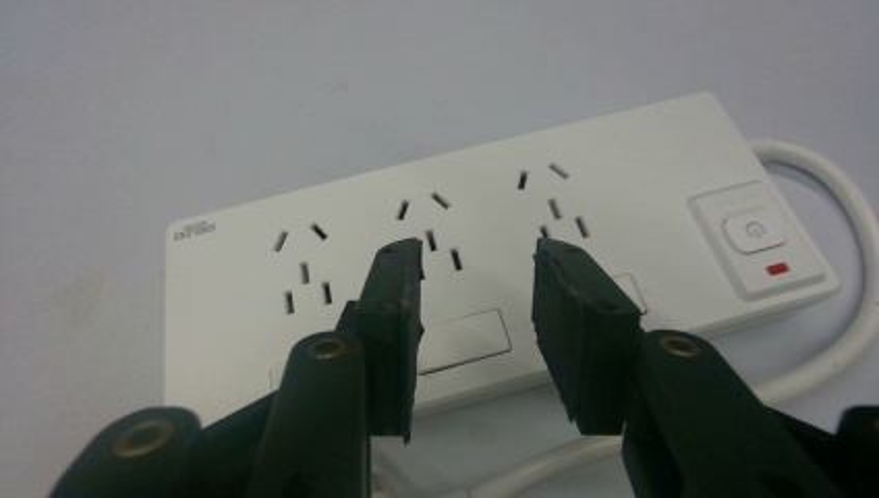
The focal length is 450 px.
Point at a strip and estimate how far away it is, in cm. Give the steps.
Position in the image: (622, 156)
Edges: (454, 151), (513, 389)
Apparent size = √((513 - 454)² + (389 - 151)²) = 245 px
Actual size ≈ 8.6 cm
Distance = focal length · actual size / apparent size = 450 · 8.6 / 245 = 15.8 cm
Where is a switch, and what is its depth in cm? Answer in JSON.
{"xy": [751, 233], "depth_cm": 14.4}
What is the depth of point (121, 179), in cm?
20.3
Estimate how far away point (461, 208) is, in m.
0.158
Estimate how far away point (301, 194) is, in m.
0.165
